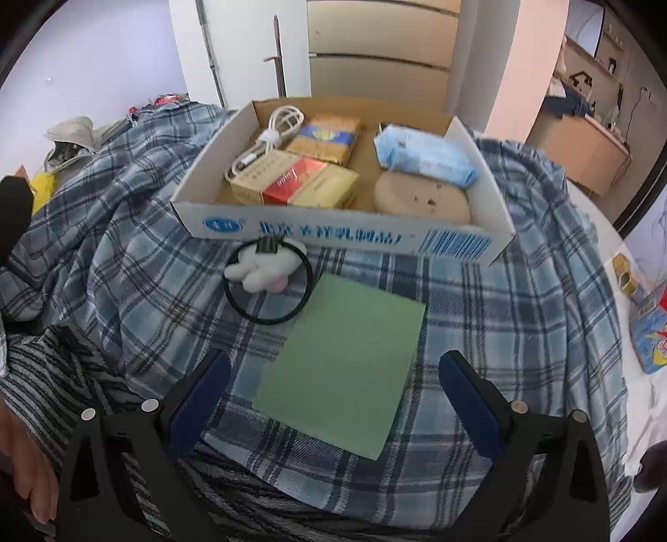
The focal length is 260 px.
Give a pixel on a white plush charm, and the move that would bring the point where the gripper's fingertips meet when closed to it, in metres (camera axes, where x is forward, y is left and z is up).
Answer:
(267, 277), offset (0.008, 0.036, 0.037)

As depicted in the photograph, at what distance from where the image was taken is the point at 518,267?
172 millimetres

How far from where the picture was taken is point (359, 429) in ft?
0.36

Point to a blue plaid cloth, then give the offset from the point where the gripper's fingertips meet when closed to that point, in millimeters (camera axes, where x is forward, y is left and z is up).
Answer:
[499,316], offset (22, -116, 10)

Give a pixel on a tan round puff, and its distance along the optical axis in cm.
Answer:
[421, 195], 18.6 cm

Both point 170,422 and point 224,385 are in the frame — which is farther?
point 224,385

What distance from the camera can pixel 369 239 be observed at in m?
0.16

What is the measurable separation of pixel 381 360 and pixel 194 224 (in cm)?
15.4

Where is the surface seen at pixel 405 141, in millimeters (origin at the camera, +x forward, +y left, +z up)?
(171, -56, 106)

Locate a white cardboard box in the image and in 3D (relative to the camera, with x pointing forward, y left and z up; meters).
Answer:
[346,233], at (0.159, -0.008, 0.028)

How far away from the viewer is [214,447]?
0.324 ft

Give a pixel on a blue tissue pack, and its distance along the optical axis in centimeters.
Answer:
(421,155), 16.8 centimeters

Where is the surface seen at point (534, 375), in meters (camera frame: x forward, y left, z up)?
(0.126, -0.139, -0.066)

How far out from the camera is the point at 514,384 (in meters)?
0.12

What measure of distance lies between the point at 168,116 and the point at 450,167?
1.276ft

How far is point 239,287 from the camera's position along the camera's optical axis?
16.1cm

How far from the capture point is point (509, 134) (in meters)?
0.83

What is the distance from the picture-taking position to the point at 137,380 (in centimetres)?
11.3

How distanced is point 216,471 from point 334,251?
0.15 m

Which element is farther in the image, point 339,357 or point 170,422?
point 339,357

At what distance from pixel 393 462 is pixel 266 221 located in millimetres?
160

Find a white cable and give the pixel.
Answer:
[271,136]
